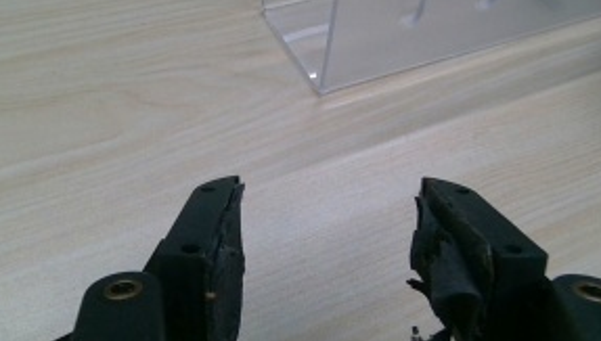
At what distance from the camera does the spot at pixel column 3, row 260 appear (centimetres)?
14.4 cm.
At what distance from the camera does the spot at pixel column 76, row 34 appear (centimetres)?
21.1 cm.
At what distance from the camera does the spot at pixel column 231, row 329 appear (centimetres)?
8.7 cm.
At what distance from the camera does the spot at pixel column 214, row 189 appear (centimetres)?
9.7 cm.
